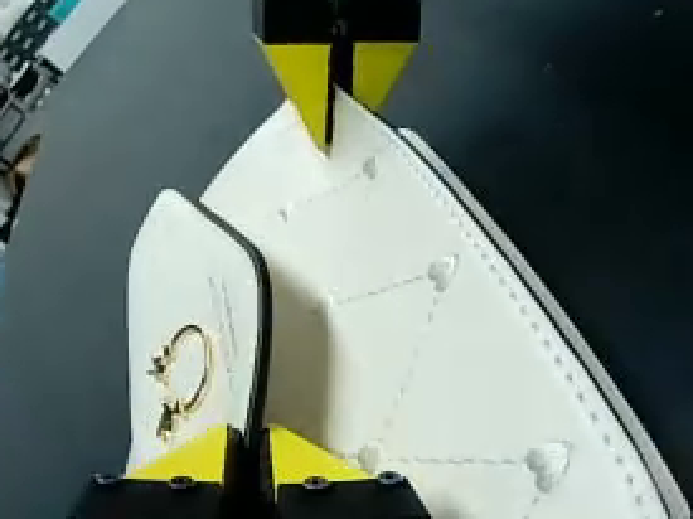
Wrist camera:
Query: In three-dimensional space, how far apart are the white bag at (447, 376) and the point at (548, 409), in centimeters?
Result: ~2.6 cm.
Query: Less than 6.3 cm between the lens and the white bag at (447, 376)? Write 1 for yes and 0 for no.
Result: 0
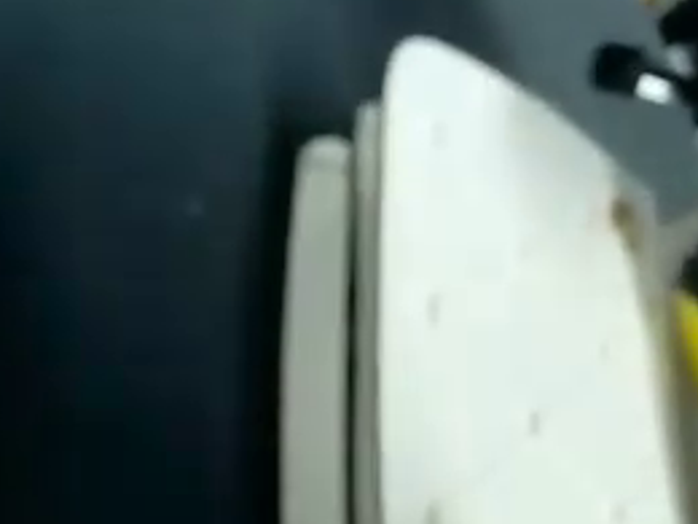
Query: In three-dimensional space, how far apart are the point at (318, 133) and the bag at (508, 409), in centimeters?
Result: ~11.7 cm.
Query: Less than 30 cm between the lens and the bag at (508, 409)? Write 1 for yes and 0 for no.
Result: 1
